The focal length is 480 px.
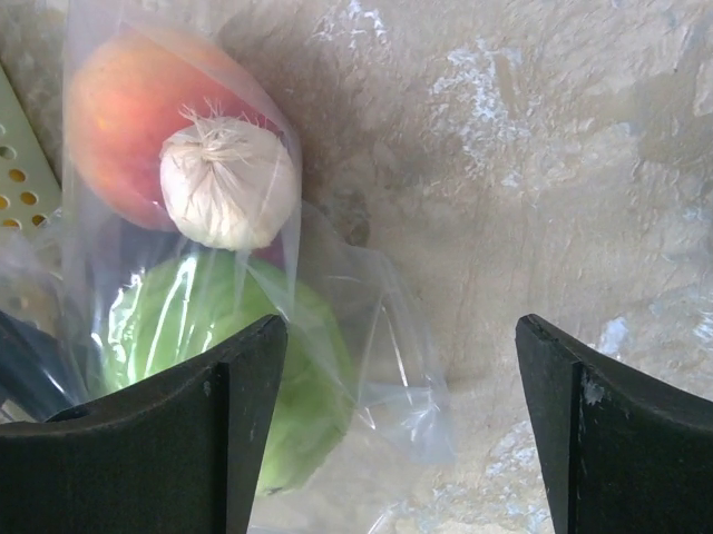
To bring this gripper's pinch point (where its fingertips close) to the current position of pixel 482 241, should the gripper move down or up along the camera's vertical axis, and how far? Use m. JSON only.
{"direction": "up", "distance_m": 0.028}

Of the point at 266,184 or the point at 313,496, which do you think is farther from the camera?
the point at 313,496

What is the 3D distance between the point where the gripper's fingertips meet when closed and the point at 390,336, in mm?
78

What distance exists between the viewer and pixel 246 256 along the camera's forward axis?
0.505 feet

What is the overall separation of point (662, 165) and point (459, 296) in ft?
0.29

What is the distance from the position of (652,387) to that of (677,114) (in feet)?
0.34

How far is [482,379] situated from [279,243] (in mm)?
110

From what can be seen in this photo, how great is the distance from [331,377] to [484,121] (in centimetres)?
10.7

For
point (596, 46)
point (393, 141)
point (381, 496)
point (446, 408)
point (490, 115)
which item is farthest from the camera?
point (381, 496)

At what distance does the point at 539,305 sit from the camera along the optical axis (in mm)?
183

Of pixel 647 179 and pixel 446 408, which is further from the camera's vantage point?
pixel 446 408

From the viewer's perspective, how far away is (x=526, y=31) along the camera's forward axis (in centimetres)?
15.9

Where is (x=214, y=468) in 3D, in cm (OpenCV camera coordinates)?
(-2.8, 4.0, 9.8)

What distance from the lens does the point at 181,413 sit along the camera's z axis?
8.4cm

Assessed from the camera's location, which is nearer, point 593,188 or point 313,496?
point 593,188

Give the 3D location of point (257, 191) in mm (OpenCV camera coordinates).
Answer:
(-30, -23, 151)

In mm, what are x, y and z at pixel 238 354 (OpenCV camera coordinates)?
(-26, 20, 112)

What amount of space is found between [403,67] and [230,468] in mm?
152

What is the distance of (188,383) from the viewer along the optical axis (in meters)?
0.09

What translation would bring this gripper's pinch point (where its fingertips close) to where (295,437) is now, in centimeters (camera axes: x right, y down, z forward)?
(-3.3, 3.8, 1.1)

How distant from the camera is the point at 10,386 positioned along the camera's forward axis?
20.7 centimetres

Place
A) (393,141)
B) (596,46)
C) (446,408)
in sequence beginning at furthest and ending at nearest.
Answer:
(446,408) > (393,141) > (596,46)

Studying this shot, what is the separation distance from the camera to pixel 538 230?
17.5cm

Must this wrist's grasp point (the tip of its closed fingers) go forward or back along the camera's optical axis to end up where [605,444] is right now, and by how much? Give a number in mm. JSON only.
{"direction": "back", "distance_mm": 69}

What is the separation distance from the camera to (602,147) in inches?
6.12

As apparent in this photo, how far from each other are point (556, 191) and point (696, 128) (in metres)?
0.05

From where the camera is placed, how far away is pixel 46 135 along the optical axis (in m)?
0.33
